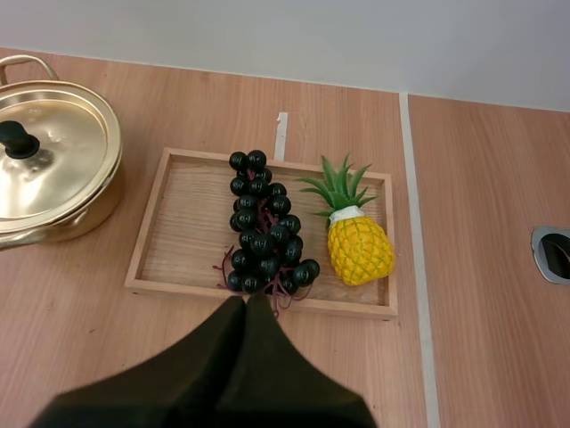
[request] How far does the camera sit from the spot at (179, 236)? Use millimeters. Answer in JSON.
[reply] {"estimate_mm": 365}
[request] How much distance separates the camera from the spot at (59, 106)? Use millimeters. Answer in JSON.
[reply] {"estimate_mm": 349}
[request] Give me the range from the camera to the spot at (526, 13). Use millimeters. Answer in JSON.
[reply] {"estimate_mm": 369}
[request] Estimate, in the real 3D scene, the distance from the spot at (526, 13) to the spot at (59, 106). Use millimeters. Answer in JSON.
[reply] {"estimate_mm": 503}
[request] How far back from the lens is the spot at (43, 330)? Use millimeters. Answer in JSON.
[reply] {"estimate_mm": 325}
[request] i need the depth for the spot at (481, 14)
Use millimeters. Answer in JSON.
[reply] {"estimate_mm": 373}
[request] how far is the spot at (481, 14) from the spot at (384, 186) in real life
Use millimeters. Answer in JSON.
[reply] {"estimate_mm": 213}
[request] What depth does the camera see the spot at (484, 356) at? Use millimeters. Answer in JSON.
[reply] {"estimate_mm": 344}
